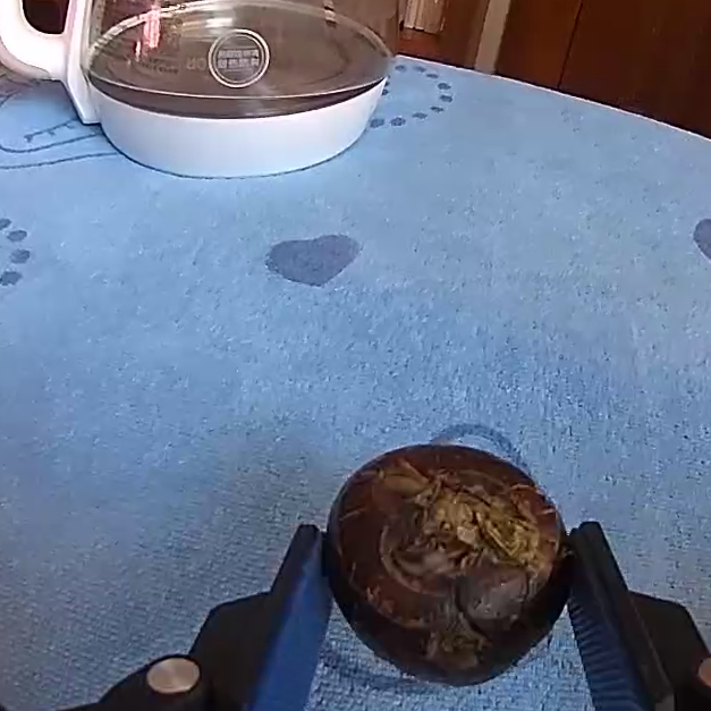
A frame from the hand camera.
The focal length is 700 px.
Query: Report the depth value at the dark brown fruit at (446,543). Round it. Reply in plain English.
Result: 0.11m, roughly.
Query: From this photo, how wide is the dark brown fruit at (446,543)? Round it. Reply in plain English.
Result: It measures about 0.04m.
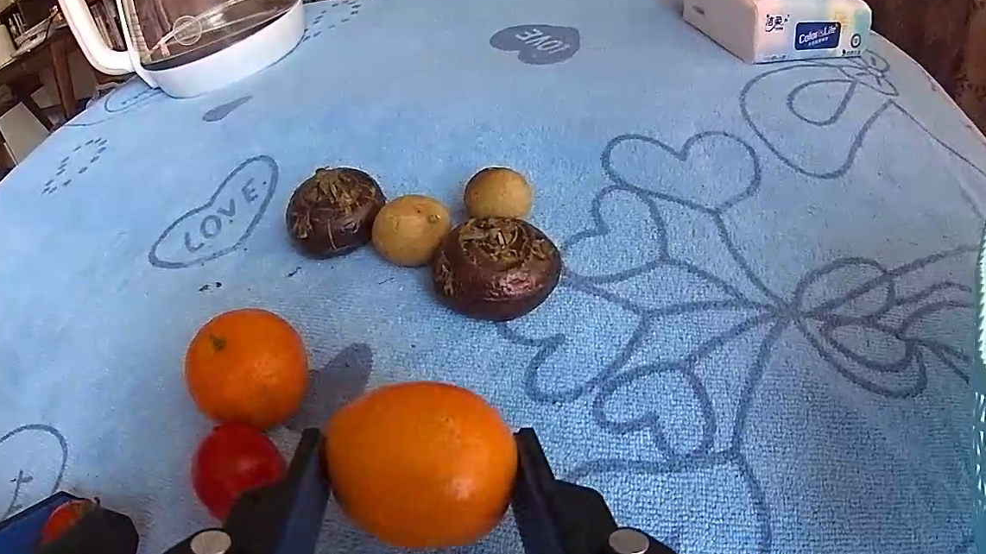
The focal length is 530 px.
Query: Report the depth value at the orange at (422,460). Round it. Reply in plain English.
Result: 0.10m, roughly.
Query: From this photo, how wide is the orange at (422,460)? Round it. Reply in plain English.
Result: It measures about 0.04m.
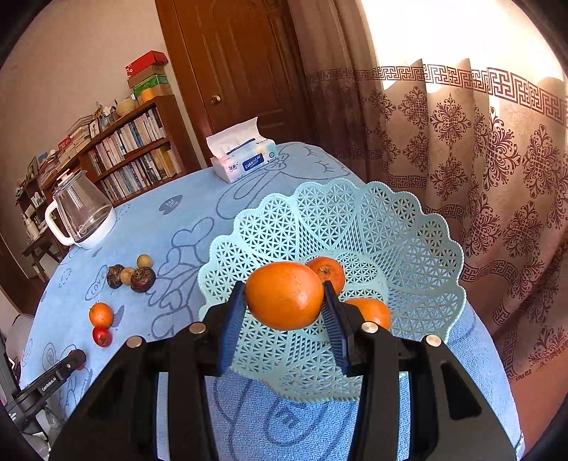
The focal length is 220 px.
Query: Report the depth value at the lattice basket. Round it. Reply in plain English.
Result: 0.19m, roughly.
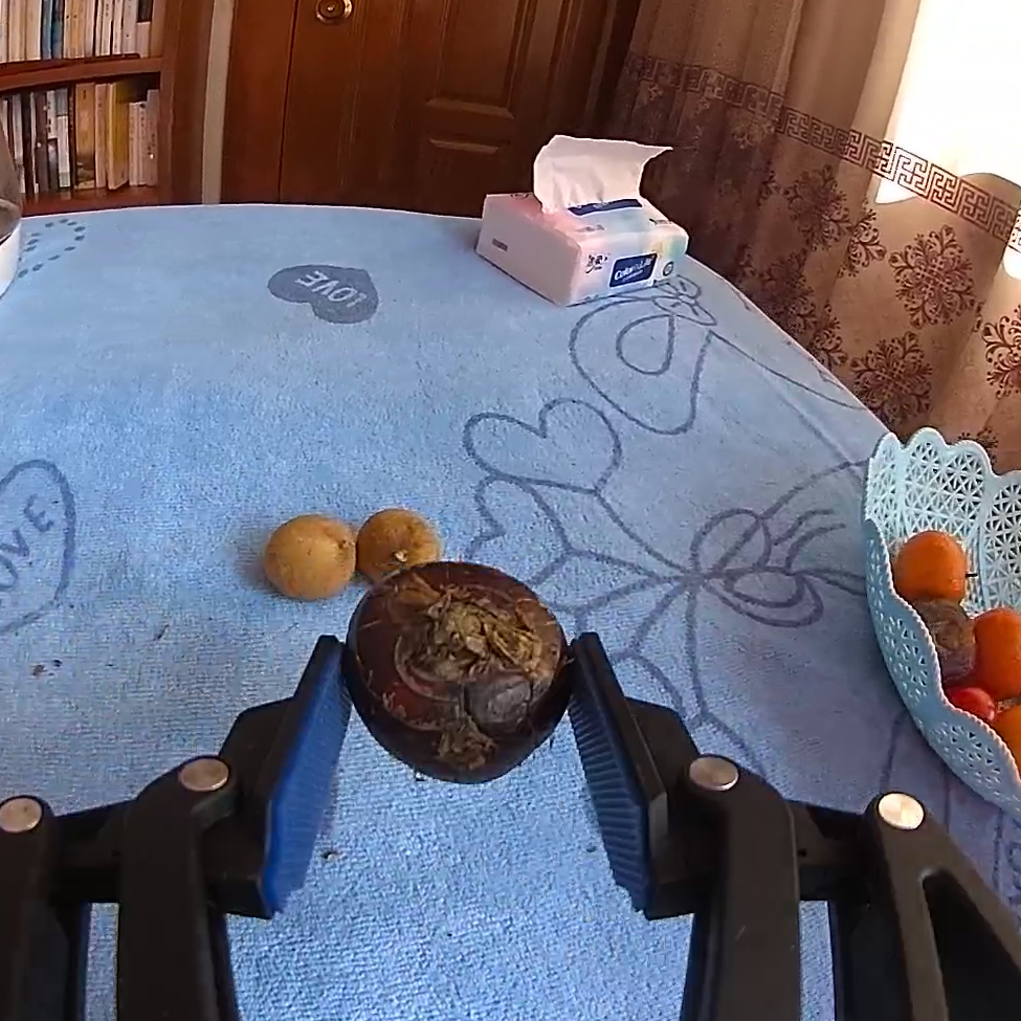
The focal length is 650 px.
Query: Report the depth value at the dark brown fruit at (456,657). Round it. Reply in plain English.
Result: 0.11m, roughly.
